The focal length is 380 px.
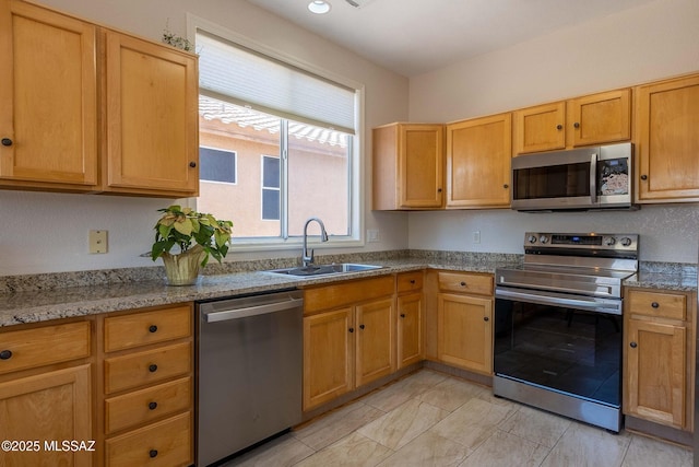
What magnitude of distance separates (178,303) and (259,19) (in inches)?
79.5

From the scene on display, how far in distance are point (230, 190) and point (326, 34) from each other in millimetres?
1462

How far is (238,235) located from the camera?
2.63 metres

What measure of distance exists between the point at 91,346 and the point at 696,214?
3.38m

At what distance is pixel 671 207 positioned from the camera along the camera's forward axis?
8.18ft

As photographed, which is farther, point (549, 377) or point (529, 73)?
point (529, 73)

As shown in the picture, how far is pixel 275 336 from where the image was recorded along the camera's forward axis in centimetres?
206

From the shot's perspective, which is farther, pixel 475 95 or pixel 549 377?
pixel 475 95

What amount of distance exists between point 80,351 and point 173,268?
57 cm

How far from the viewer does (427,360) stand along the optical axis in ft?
10.6

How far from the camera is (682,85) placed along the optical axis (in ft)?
7.33

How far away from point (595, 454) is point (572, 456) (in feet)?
0.44

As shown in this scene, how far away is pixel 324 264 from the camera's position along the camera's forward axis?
9.98ft

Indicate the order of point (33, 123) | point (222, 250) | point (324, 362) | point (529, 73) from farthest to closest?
point (529, 73) > point (324, 362) > point (222, 250) > point (33, 123)

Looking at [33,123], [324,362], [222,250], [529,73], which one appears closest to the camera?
[33,123]

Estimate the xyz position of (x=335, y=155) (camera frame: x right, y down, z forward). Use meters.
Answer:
(-0.12, -0.68, 3.34)

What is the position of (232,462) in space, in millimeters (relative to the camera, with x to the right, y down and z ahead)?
(-596, 1160, 1949)

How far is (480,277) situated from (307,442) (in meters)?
1.62

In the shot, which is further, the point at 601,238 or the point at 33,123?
the point at 601,238

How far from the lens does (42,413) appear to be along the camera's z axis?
1.39 metres

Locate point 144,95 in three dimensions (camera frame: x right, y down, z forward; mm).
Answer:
(-972, -653, 1820)

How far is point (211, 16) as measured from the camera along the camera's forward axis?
239 cm

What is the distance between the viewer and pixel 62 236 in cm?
187
